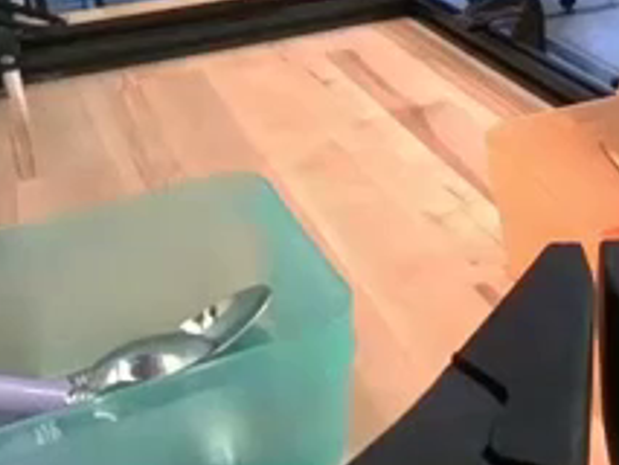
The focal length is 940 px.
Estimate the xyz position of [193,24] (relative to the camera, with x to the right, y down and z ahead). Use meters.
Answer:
(-0.091, -0.168, 0.781)

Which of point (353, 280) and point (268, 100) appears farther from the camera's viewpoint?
point (268, 100)

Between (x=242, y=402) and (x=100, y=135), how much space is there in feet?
1.205

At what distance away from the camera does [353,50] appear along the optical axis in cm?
73.4

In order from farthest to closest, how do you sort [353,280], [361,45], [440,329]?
[361,45]
[353,280]
[440,329]

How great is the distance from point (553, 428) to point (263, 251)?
341 millimetres

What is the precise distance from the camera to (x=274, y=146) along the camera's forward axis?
588mm

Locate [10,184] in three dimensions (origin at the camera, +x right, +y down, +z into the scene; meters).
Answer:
(-0.166, -0.030, 0.583)

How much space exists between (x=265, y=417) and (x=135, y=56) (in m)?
0.496

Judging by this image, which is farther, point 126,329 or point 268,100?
point 268,100

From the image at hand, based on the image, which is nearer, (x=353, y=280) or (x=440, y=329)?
(x=440, y=329)

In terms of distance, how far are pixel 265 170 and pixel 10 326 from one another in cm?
19.7

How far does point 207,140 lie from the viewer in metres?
0.608

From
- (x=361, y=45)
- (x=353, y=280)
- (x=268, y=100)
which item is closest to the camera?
(x=353, y=280)

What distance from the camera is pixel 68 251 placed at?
1.295 ft

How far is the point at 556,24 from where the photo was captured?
10.963 feet

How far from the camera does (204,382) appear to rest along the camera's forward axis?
297 mm

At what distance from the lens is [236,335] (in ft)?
1.291

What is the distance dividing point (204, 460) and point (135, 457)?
0.022 m

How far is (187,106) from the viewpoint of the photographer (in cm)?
66.2

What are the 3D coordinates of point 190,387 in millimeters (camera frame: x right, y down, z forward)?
(-33, 45, 297)

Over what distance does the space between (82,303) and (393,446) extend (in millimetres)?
353

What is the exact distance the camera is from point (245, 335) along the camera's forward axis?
1.310ft
